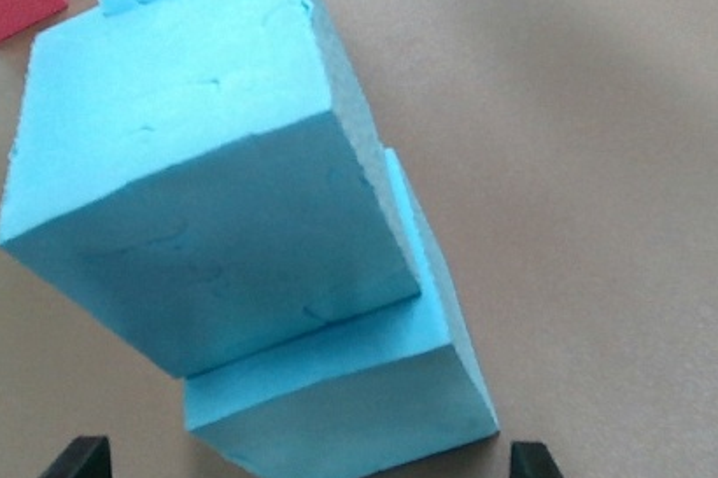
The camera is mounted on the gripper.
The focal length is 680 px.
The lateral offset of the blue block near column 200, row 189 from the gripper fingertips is 16mm left.
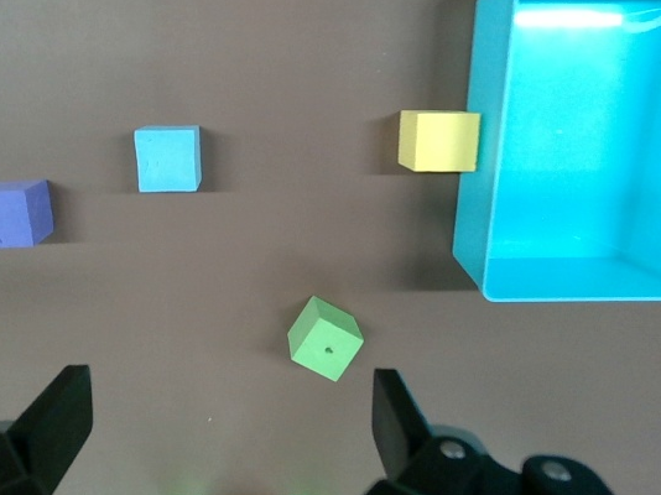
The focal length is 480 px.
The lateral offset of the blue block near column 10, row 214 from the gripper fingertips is 251mm left.
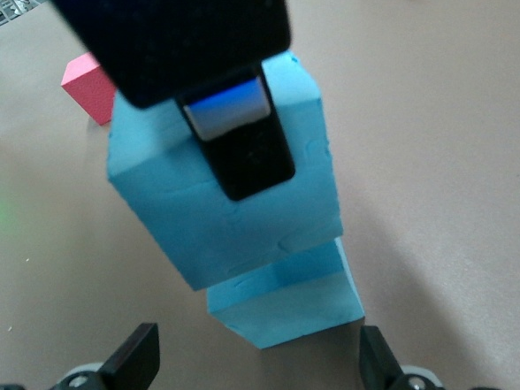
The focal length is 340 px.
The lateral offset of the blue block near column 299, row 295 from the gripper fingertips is 17mm right.
